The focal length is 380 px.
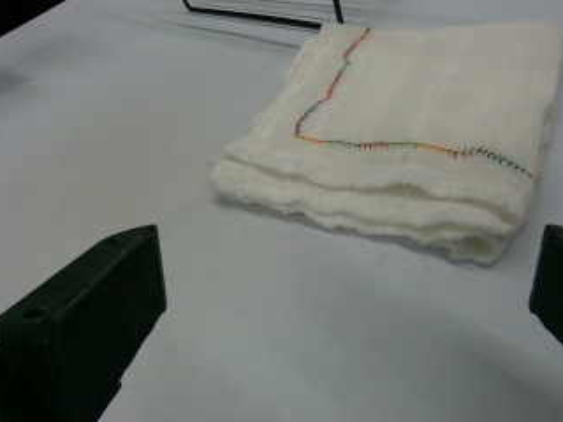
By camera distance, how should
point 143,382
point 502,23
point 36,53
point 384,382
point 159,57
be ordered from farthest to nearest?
point 36,53, point 159,57, point 502,23, point 143,382, point 384,382

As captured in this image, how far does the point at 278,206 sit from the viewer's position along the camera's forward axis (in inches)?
7.08

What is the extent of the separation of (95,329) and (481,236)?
12.5 cm

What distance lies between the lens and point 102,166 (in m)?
0.260

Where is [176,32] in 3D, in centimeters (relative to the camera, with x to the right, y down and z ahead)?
(-9.8, -17.0, 37.0)

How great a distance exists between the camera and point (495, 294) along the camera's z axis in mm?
129

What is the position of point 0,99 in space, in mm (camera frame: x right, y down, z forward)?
(-274, -110, 394)

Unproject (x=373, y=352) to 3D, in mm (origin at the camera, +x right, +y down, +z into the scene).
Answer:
(32, 49, 131)

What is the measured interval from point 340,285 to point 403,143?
68 millimetres

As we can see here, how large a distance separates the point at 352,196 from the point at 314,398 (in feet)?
0.264

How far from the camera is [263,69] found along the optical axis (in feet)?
0.907

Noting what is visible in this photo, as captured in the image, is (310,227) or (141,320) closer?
(141,320)

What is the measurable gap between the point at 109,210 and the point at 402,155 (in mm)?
166

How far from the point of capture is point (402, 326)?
13.3 centimetres

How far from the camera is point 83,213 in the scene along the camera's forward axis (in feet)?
0.766

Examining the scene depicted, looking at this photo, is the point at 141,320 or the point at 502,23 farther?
the point at 502,23

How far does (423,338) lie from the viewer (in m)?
0.128

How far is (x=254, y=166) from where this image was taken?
187mm

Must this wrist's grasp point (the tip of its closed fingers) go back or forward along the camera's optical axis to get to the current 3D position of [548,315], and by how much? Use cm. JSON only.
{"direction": "back", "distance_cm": 3.1}

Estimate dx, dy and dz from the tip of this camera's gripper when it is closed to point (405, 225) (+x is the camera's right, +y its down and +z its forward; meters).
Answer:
(0.034, 0.000, 0.042)

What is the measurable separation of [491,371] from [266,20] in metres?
0.313

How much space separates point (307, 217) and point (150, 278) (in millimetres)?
100

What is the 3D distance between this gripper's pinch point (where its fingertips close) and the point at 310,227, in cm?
6.3

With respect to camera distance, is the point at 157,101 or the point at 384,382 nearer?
the point at 384,382

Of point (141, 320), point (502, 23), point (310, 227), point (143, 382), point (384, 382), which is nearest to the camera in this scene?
point (141, 320)

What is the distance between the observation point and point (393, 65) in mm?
203

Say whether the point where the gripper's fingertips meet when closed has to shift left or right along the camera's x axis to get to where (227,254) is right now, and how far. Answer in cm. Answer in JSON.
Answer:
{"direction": "left", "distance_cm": 4.2}
